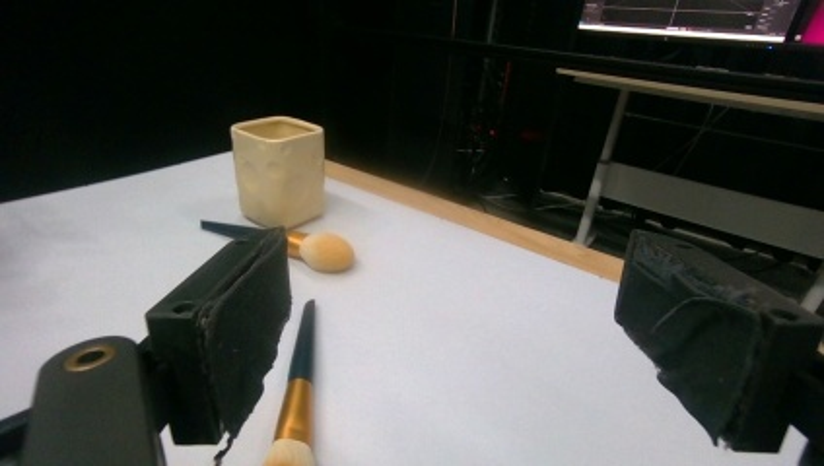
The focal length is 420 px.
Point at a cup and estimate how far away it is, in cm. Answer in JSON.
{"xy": [271, 156], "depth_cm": 43.3}
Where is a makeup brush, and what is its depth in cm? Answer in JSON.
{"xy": [296, 420], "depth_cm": 25.3}
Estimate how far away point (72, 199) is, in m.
0.51
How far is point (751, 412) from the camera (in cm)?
6.5
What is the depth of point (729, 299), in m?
0.07
